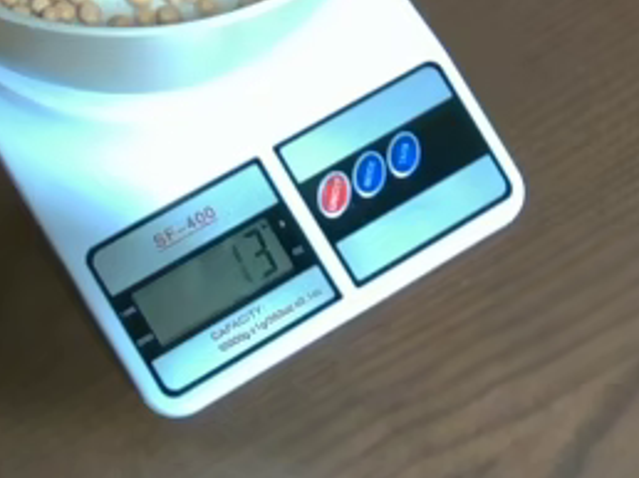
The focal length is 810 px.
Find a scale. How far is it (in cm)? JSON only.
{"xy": [251, 196], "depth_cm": 26.7}
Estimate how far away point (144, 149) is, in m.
0.27
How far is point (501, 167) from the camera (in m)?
0.28
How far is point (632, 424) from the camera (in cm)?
27.6
